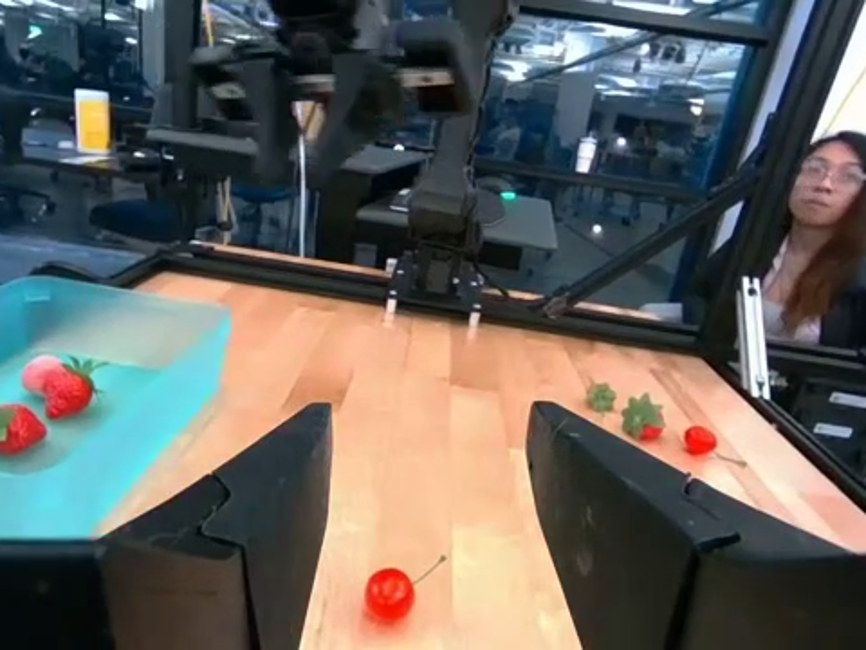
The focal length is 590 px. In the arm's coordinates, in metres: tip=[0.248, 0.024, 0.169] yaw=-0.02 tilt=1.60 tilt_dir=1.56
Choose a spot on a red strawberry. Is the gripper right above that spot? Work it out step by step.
Red strawberry: pixel (11, 430)
Going straight down, the gripper lands: below the image
Error right in the image ≈ -0.226 m
Error up in the image ≈ 0.232 m
Image right, in the arm's axes = (cos(yaw), sin(yaw)) = (cos(-0.02), sin(-0.02)) = (1.000, -0.020)
Image up, in the arm's axes = (-sin(yaw), cos(yaw)) = (0.020, 1.000)
Move = error right · image right + error up · image up = -0.226 · (1.000, -0.020) + 0.232 · (0.020, 1.000) = (-0.221, 0.237) m
Target = tip + move = (0.248, 0.024) + (-0.221, 0.237) = (0.027, 0.261) m
Distance to move = √((-0.221)² + 0.237²) = 0.324 m
Lined up (within 0.02 m)? 0.324 ≥ 0.02, so no
